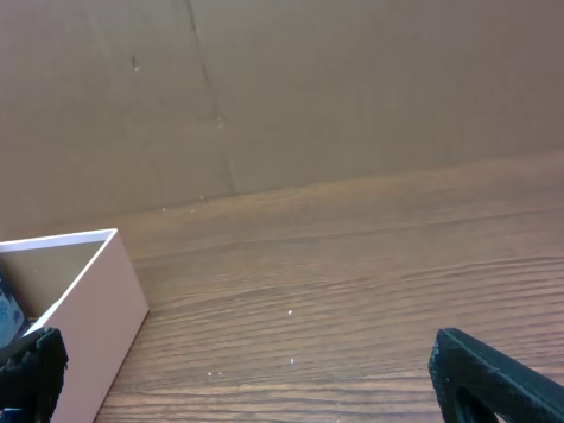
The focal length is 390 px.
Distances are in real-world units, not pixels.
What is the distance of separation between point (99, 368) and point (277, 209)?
0.33 meters

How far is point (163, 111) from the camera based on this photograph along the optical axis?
57.3 cm

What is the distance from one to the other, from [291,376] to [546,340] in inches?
7.61

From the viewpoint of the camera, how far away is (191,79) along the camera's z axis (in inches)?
21.68

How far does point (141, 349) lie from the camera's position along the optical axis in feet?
1.17

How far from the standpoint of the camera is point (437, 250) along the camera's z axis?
427mm

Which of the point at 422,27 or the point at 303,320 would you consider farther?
the point at 422,27

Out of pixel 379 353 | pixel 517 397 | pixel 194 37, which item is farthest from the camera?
pixel 194 37

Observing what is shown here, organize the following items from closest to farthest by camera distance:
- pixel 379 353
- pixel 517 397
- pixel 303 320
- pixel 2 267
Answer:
pixel 517 397
pixel 379 353
pixel 303 320
pixel 2 267

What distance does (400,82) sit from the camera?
22.06 inches

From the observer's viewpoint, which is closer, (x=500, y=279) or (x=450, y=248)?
(x=500, y=279)

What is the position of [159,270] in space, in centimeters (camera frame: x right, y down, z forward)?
(-15.5, 7.4, 47.4)

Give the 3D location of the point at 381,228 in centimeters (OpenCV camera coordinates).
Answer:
(11.9, 2.1, 48.2)

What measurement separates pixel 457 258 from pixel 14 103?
25.80 inches

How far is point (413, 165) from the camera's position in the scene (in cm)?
61.9

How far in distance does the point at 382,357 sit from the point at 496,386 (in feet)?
0.84

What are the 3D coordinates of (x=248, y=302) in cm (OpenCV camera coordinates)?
(-3.5, 9.3, 39.6)

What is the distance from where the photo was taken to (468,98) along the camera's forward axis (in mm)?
572

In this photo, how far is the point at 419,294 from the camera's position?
372 mm

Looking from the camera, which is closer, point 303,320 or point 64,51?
point 303,320

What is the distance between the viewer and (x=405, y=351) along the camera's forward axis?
31.7 centimetres

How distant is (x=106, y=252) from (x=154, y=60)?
32.7 cm

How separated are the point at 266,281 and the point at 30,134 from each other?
0.47m
